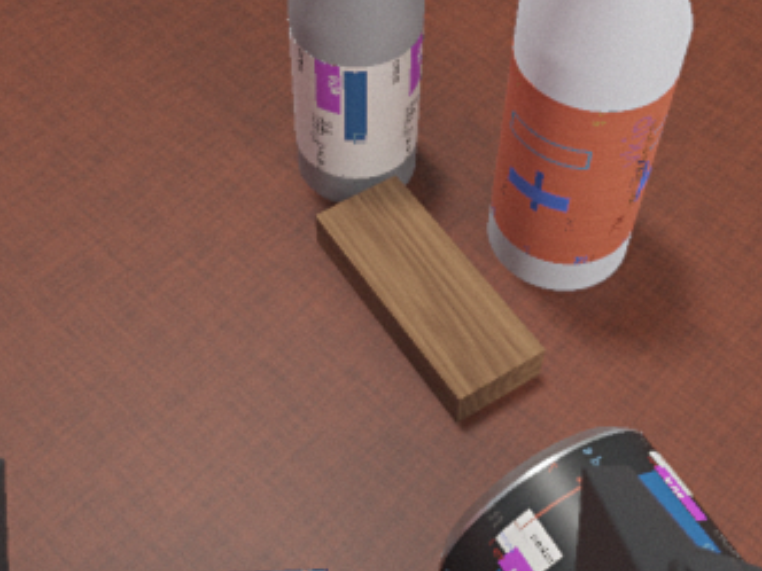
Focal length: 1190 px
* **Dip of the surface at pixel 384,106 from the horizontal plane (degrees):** 90
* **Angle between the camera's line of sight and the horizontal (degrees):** 56
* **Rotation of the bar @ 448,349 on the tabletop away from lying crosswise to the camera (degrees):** 57
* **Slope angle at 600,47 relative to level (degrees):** 70
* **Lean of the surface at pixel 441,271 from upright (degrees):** 90
